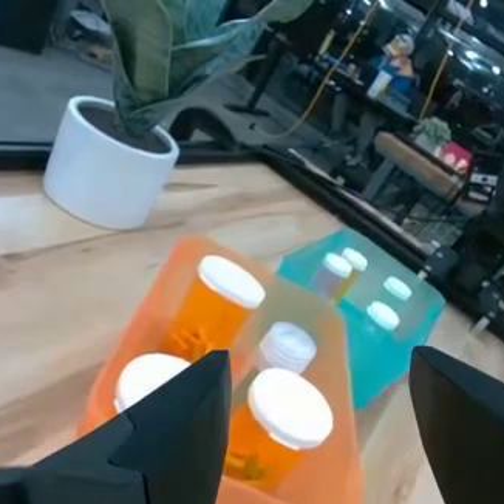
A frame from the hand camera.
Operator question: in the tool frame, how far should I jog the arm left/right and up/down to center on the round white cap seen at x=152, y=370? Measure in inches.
Left 2.5 inches; down 2.2 inches.
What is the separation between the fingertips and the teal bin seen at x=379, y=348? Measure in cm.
27.9 centimeters.
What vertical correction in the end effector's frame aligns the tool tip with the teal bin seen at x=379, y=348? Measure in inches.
Down 4.7 inches.
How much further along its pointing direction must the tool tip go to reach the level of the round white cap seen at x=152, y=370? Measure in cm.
9.6 centimeters.
